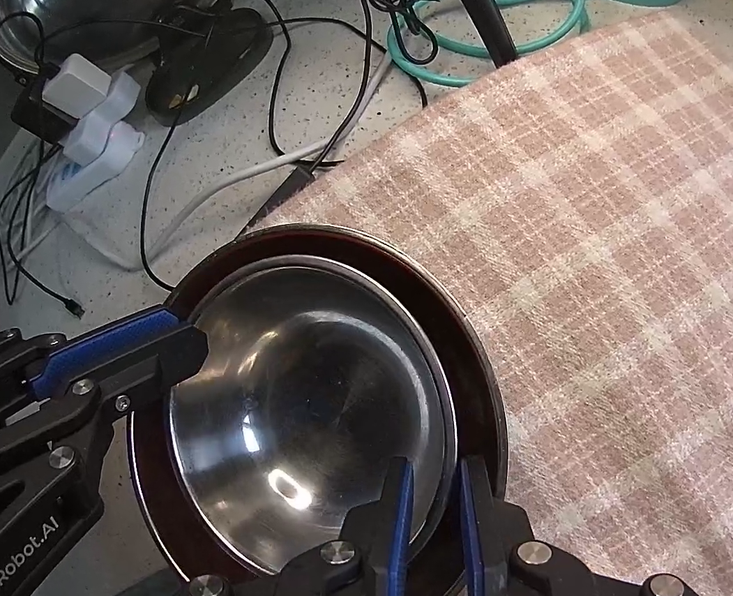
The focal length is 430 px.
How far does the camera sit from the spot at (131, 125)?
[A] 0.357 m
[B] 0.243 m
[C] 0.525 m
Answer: [A]
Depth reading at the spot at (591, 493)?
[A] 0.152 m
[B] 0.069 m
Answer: [A]
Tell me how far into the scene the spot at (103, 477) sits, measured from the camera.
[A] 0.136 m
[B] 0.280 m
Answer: [B]
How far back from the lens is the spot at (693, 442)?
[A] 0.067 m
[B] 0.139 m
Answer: [B]
